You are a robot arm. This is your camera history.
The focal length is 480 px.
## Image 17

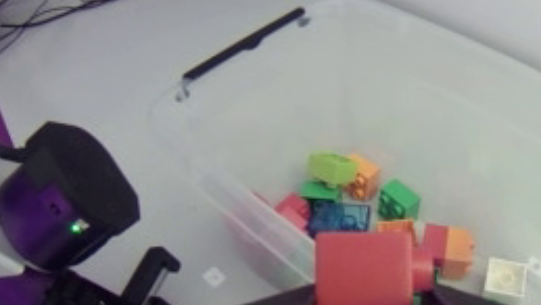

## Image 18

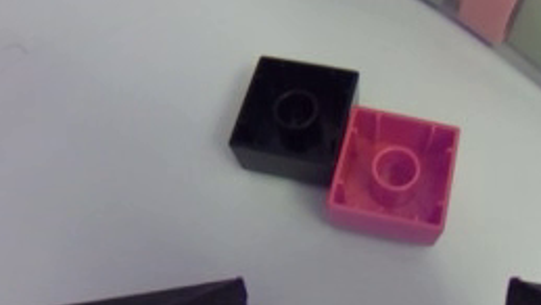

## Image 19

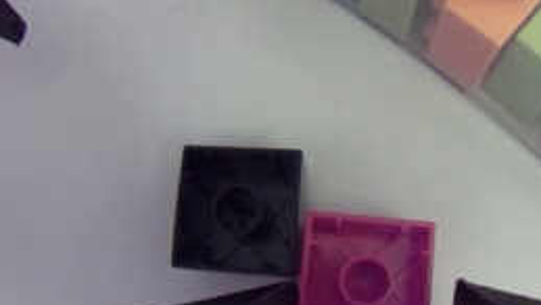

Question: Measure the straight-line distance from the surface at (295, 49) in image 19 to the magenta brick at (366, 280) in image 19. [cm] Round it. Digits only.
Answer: 8

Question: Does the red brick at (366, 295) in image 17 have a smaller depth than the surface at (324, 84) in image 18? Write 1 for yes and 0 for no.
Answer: 1

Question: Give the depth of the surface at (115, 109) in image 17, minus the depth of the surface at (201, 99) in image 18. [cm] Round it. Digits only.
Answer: 44

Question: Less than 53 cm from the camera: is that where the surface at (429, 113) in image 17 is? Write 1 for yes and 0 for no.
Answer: 1

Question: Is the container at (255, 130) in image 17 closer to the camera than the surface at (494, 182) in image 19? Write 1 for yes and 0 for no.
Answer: 0

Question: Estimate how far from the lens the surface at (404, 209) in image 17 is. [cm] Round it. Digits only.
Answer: 38

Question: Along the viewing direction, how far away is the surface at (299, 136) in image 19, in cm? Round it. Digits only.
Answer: 14

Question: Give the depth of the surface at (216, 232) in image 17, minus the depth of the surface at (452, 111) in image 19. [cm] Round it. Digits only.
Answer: 30

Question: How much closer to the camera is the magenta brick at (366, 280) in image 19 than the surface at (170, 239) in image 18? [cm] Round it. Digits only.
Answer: 4

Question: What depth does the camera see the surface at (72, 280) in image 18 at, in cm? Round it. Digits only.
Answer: 15

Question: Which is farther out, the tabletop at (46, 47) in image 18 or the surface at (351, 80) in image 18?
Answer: tabletop at (46, 47) in image 18

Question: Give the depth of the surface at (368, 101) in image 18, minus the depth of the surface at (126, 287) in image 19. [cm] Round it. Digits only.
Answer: 2

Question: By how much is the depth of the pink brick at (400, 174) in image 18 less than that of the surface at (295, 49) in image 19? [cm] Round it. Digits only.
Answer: 2

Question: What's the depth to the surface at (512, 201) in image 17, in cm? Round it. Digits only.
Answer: 31

